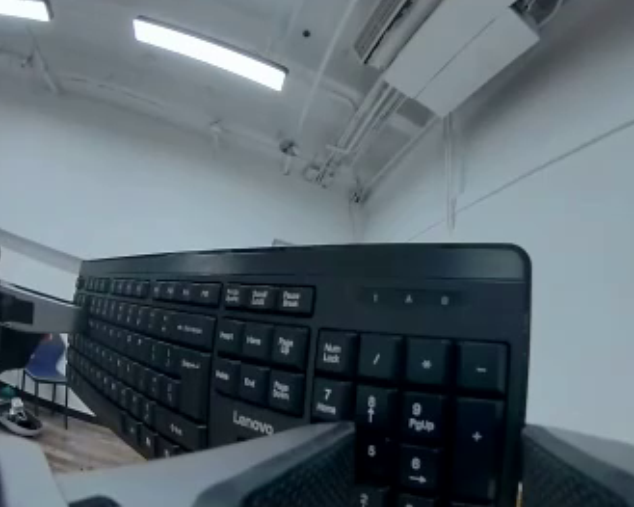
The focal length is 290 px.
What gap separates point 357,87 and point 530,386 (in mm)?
2370

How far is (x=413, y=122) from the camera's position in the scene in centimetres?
232.2

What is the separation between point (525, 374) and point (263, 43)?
2837mm

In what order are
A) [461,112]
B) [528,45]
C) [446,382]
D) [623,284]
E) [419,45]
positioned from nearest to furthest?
[446,382] < [623,284] < [528,45] < [419,45] < [461,112]

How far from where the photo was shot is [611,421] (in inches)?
17.44

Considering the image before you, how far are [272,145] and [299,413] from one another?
3.227m

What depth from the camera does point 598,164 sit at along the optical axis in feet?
2.410

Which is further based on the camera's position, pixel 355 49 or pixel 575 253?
pixel 355 49

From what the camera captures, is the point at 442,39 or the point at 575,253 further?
the point at 442,39

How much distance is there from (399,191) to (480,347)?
2.673m

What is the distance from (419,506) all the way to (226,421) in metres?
0.086

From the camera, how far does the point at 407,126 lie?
2.370 meters

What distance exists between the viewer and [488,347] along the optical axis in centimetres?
7.7

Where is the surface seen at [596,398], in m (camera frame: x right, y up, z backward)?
(0.776, -0.427, -0.515)

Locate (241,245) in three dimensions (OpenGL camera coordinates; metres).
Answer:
(-0.744, 0.079, -3.048)

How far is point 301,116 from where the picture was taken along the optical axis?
2.419 m

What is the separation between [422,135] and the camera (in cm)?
227.3

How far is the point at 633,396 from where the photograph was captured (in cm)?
41.0

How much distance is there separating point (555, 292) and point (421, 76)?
58.03 inches

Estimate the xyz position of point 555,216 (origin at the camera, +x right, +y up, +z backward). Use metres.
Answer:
(0.909, 0.172, -0.880)

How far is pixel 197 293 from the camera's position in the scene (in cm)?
14.5

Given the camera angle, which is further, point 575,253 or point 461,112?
point 461,112

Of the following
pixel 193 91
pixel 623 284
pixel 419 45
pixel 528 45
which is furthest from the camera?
pixel 193 91
